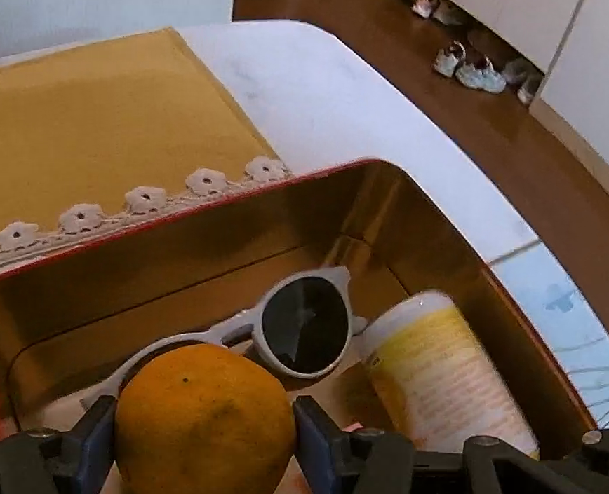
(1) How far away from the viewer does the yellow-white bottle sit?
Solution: 18.0 centimetres.
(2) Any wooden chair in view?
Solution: No.
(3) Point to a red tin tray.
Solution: x=142, y=228
